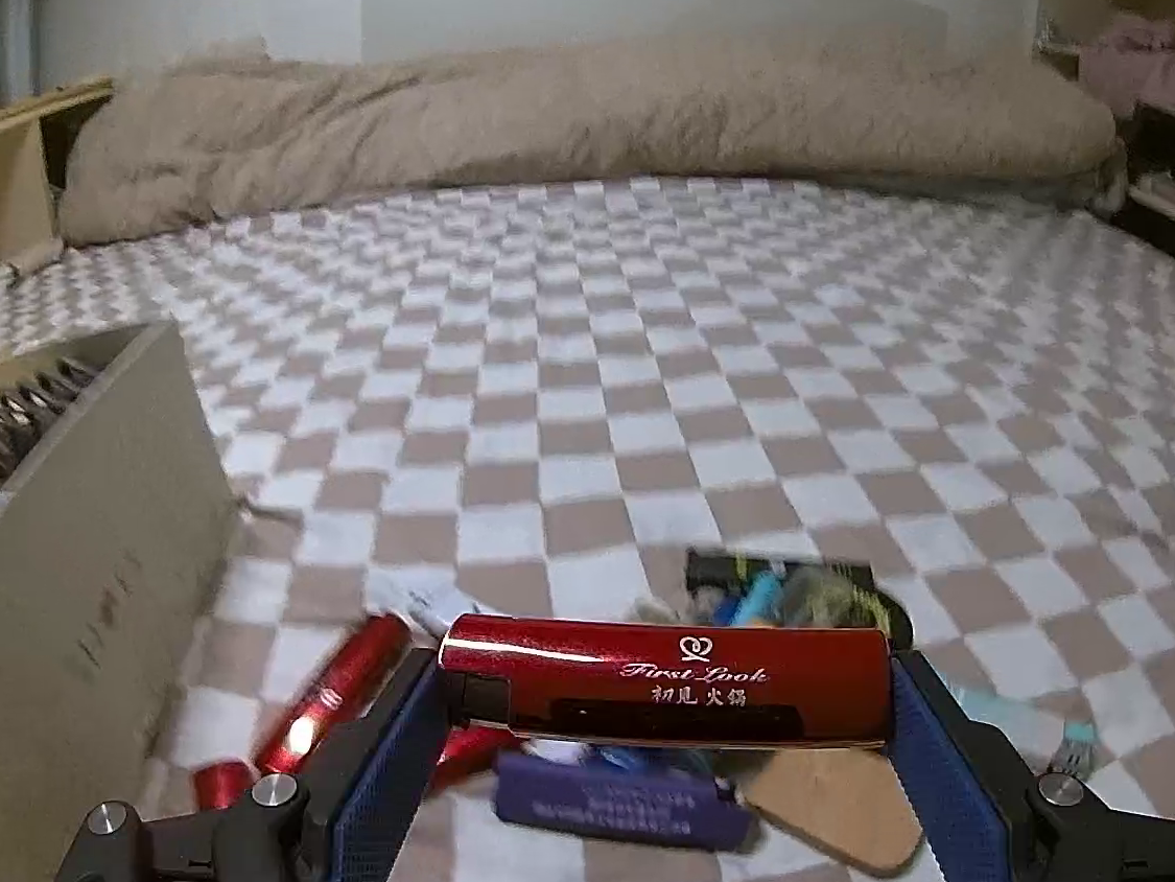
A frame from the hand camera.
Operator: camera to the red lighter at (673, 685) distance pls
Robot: Its depth is about 101mm.
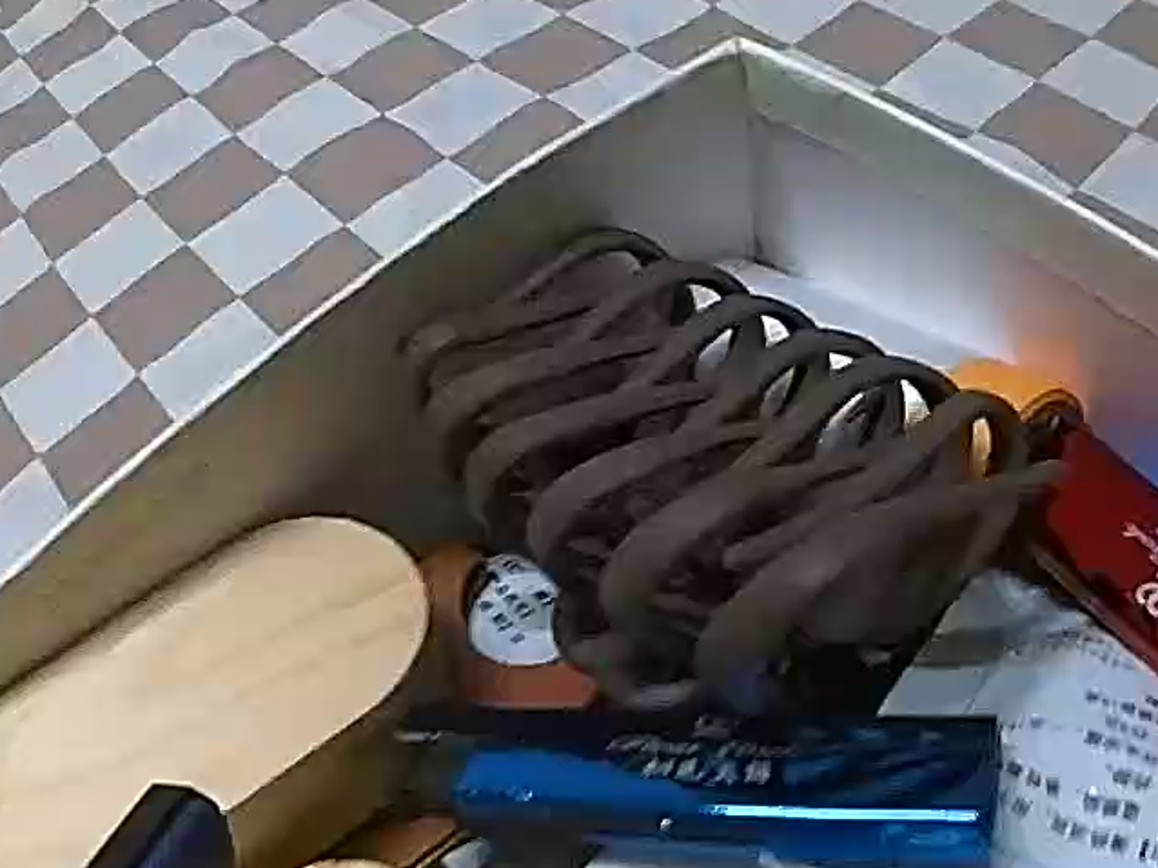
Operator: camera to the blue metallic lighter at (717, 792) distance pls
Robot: Its depth is about 132mm.
